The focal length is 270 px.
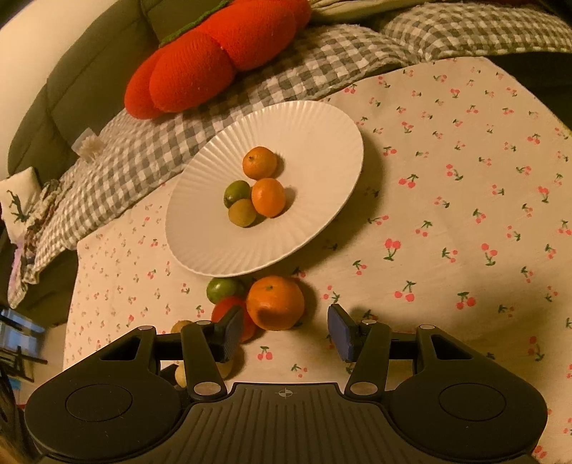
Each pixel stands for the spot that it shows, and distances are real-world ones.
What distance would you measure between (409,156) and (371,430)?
23.3 centimetres

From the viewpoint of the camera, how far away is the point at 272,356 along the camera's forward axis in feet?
0.622

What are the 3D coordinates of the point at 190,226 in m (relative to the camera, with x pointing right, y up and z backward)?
(-0.098, 0.021, -0.258)

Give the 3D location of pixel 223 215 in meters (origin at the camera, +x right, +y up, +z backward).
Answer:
(-0.065, 0.033, -0.270)

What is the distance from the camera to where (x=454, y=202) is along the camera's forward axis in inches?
7.06

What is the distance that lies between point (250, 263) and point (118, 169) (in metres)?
0.361

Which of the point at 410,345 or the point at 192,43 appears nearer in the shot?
the point at 410,345

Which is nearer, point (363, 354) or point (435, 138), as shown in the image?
point (363, 354)

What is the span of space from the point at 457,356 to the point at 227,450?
7.0 cm

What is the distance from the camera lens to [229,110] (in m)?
0.331

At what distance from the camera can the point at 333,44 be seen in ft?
0.990

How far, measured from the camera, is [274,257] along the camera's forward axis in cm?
18.2

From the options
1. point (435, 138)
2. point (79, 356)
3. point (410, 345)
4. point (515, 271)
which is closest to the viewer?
point (410, 345)

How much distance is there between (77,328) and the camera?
334 millimetres

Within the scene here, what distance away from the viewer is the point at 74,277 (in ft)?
1.860

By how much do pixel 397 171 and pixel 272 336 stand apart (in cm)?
17.6

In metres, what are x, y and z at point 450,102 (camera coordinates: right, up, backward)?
(0.181, 0.160, -0.221)

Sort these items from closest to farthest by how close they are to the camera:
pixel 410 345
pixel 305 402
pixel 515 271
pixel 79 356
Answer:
pixel 305 402
pixel 410 345
pixel 515 271
pixel 79 356

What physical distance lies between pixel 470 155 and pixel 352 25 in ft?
1.148

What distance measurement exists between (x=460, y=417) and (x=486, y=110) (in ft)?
0.963

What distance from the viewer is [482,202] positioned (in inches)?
6.60

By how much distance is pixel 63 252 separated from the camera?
48.2 cm

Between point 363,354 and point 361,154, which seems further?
point 361,154
